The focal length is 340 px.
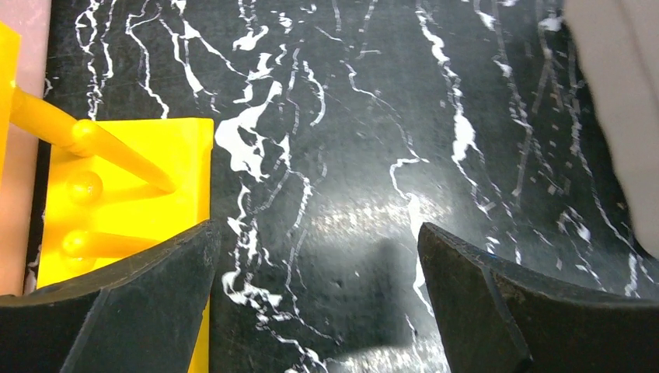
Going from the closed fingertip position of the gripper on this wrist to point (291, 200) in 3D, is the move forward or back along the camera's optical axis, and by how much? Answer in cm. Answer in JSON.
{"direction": "forward", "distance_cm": 3.1}

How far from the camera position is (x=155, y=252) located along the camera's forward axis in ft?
0.339

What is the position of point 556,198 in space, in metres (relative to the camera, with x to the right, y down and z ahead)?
(0.131, 0.005, 0.187)

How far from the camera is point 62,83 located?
0.188 meters

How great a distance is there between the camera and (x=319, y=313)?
170 millimetres

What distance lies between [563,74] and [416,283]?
0.513 ft

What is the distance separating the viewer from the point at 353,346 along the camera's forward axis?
16.7 cm

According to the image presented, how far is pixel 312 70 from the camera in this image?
0.642 feet

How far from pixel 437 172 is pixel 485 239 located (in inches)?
1.73

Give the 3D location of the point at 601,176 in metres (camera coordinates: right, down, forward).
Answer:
(0.160, -0.008, 0.191)

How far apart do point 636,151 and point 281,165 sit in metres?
0.183

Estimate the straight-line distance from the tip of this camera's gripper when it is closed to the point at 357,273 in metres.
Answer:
0.041

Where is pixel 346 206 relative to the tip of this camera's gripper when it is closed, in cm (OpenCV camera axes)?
(1.5, -0.9, 3.2)

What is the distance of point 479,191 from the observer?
0.610ft

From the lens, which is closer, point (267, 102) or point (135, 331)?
point (135, 331)

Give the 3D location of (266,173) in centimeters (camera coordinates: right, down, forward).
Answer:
(-3.1, -0.9, 18.3)

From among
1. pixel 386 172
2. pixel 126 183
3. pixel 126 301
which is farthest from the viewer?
pixel 386 172

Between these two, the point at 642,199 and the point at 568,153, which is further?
the point at 568,153

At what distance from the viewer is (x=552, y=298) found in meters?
0.067

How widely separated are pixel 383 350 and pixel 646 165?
161 millimetres

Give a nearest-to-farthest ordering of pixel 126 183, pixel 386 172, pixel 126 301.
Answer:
pixel 126 301 → pixel 126 183 → pixel 386 172

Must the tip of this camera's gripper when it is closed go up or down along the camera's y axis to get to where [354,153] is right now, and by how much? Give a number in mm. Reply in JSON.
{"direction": "up", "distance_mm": 38}

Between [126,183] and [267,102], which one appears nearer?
[126,183]

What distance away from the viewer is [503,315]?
0.081 metres

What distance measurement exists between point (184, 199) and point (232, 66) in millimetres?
84

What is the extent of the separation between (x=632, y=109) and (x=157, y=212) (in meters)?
0.242

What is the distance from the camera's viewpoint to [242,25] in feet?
0.655
